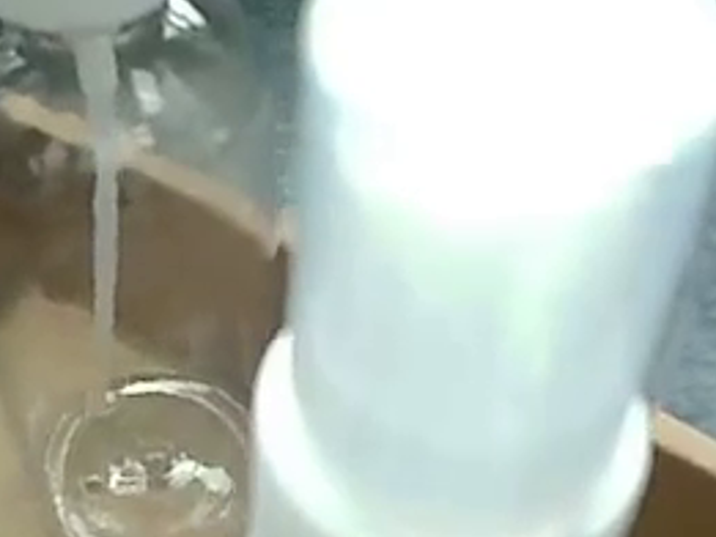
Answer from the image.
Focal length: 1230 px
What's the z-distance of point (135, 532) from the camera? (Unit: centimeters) 19.8 cm
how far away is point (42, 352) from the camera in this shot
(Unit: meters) 0.162 m
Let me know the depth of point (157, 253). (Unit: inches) 5.9 in
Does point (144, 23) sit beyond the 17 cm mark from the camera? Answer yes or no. no
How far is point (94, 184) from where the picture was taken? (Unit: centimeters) 13.8 cm
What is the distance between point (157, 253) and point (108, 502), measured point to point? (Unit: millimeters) 60 mm
